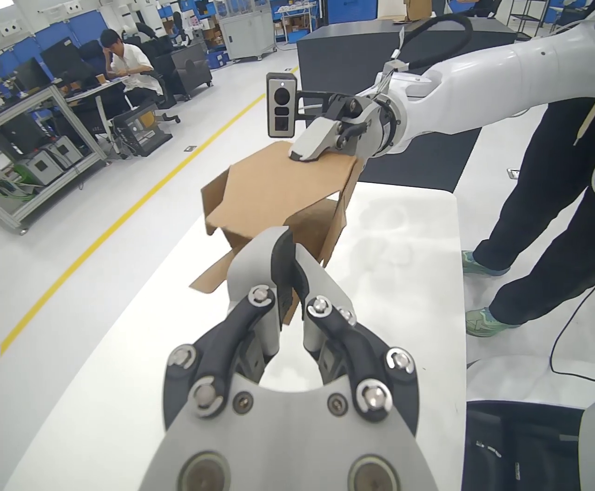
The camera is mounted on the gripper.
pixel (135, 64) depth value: 243.2 cm
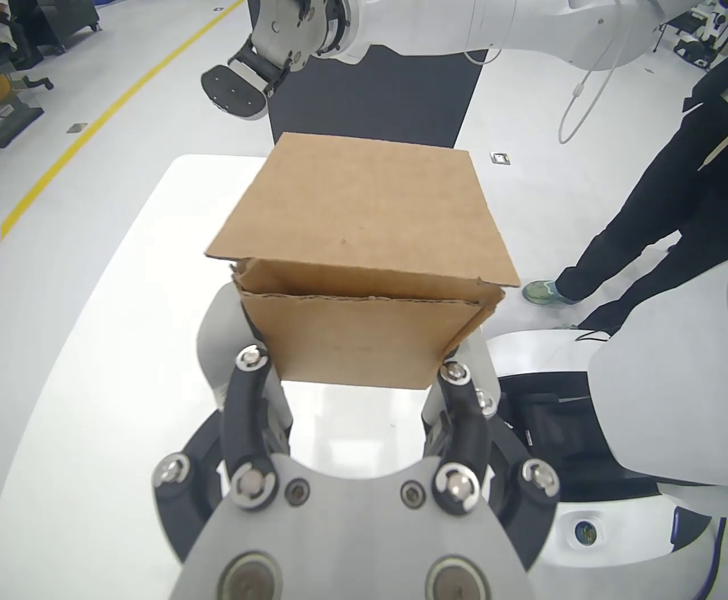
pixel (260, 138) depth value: 176.9 cm
